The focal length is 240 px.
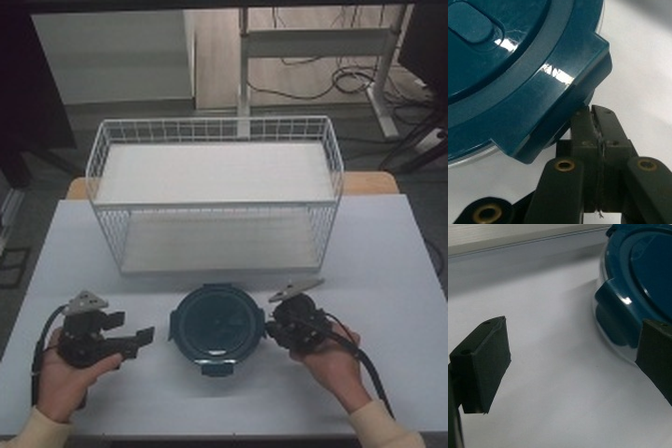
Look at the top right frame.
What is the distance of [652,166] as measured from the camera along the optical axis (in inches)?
2.80

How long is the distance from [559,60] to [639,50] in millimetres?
96

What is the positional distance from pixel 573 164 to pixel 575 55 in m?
0.038

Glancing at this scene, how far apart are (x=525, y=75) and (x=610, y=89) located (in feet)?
0.274

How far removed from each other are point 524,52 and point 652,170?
58 millimetres

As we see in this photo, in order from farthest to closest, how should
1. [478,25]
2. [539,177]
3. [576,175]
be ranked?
[539,177] → [478,25] → [576,175]

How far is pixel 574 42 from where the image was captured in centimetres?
8.6

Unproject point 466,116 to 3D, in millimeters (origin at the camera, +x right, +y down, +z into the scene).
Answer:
(-32, 2, 83)

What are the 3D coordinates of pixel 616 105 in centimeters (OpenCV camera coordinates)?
(3.6, -0.4, 15.2)

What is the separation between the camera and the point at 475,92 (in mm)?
85

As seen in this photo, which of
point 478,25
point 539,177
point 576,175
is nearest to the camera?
point 576,175

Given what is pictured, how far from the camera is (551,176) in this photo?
6.7cm

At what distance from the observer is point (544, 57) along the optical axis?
86mm

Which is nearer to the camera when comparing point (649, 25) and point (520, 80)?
point (520, 80)

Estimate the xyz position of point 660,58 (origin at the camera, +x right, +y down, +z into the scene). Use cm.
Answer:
(6.7, -3.6, 15.8)

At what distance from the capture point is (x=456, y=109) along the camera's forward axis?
0.275 ft

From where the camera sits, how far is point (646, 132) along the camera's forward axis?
0.473 ft

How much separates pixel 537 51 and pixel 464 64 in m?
0.026

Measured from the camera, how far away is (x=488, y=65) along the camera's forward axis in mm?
85

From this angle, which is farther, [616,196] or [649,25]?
[649,25]

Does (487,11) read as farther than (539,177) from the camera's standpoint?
No

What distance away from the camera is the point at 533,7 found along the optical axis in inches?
3.54

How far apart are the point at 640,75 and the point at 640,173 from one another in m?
0.103
